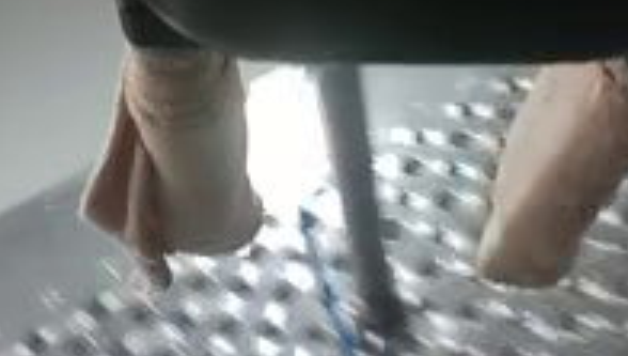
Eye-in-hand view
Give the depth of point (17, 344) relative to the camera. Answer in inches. 11.7 inches
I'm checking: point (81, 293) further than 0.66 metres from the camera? No
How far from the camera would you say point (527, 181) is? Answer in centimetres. 14.8 centimetres
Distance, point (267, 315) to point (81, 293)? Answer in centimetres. 6.2 centimetres
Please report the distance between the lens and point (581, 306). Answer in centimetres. 27.7 centimetres
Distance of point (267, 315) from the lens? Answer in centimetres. 29.1 centimetres
